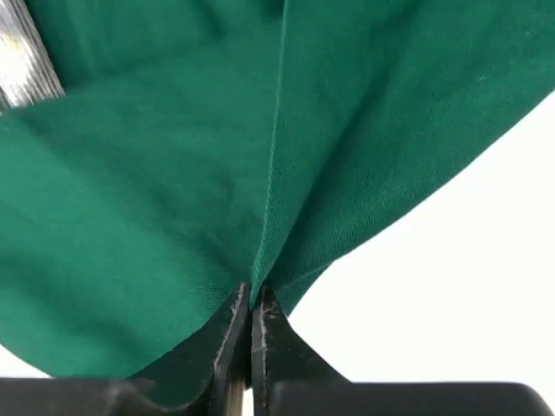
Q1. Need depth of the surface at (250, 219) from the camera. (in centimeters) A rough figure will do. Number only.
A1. 27

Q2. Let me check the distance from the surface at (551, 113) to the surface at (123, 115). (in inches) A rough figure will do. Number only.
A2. 9

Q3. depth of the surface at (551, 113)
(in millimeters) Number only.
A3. 231

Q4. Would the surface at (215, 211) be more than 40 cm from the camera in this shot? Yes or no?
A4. no

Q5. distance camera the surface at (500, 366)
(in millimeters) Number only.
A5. 263

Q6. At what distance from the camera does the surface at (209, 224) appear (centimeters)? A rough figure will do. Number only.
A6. 27

